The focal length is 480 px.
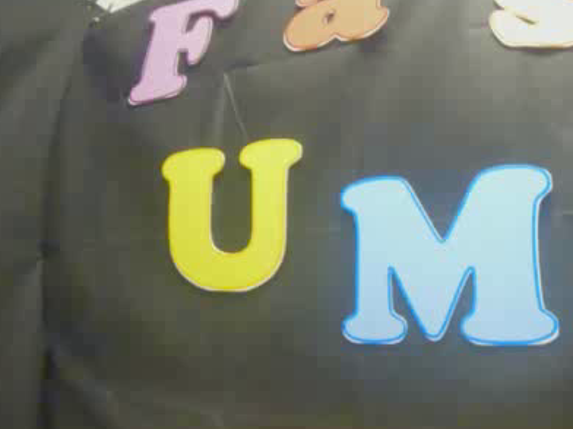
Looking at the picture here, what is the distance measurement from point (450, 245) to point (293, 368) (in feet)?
1.059

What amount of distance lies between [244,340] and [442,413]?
13.30 inches

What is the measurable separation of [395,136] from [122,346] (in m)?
0.663

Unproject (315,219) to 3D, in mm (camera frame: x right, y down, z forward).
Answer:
(43, 8, 712)

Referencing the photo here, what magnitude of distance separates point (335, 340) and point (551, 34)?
0.605 meters

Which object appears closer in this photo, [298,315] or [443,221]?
[443,221]

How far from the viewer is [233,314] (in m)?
0.770

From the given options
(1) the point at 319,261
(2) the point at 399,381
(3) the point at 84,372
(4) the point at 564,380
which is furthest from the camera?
(3) the point at 84,372

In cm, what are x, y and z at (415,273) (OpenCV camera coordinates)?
(17.6, 9.0, 63.1)

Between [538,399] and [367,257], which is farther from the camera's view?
[367,257]

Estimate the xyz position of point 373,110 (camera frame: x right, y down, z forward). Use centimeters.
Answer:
(11.8, -17.5, 69.1)

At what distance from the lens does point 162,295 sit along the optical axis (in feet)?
2.749

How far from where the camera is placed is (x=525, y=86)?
1.948 ft

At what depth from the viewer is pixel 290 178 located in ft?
2.425

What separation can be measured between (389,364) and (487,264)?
21.2cm

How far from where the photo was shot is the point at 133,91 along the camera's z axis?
933mm

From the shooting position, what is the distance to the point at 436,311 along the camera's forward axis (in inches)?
24.08

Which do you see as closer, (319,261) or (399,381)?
(399,381)

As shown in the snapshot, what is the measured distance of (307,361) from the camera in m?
0.701

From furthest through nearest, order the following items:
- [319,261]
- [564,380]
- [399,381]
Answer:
[319,261]
[399,381]
[564,380]

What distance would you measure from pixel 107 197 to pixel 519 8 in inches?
32.05

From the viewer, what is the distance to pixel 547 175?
22.16 inches

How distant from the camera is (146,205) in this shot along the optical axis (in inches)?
34.31
